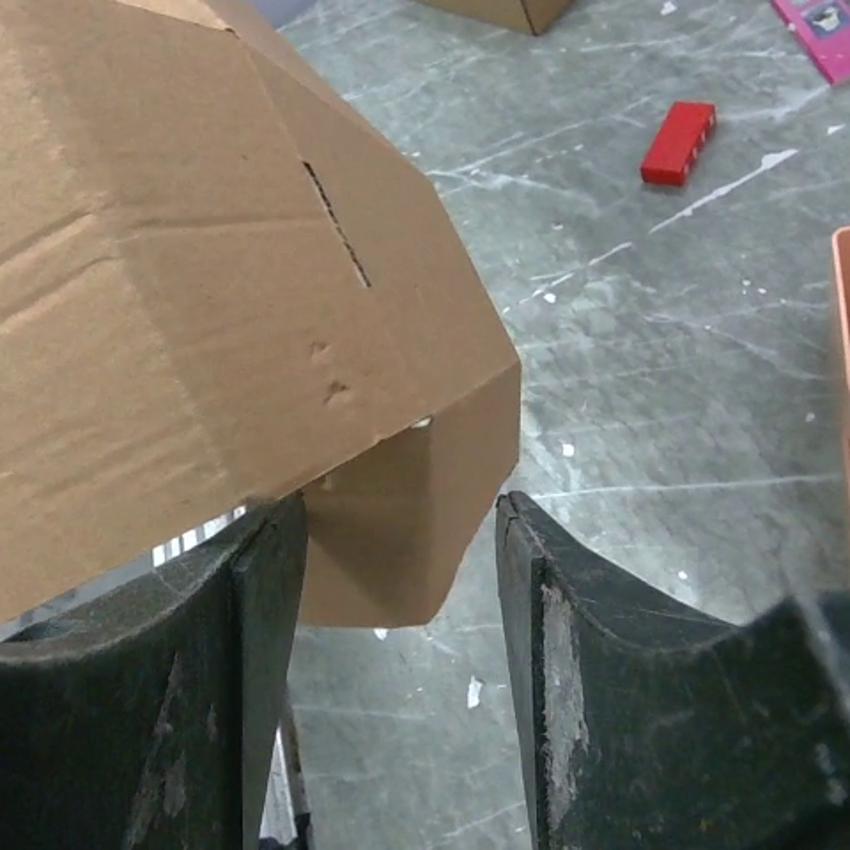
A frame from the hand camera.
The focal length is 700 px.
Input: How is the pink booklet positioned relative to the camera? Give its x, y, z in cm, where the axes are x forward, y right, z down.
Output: (44.3, 27.1, -24.7)
